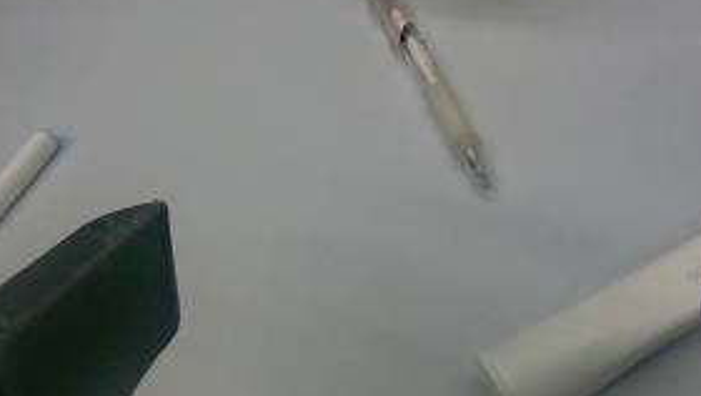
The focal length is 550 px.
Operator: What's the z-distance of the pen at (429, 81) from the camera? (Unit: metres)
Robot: roughly 0.235 m
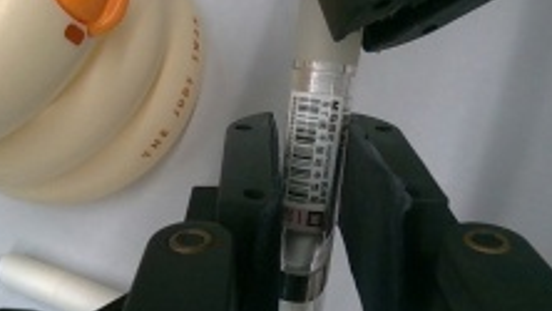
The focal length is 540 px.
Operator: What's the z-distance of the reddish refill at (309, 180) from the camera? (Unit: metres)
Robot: roughly 0.090 m
